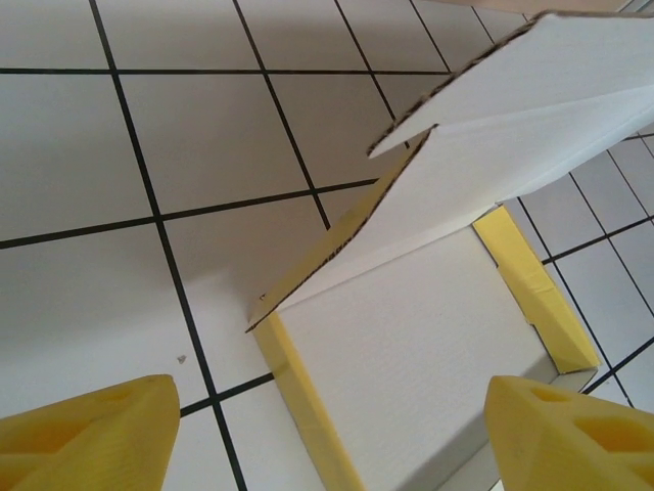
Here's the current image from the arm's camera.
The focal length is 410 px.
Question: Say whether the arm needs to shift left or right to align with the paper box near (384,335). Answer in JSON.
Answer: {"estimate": "right"}

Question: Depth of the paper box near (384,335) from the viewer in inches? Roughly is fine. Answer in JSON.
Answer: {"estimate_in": 10}

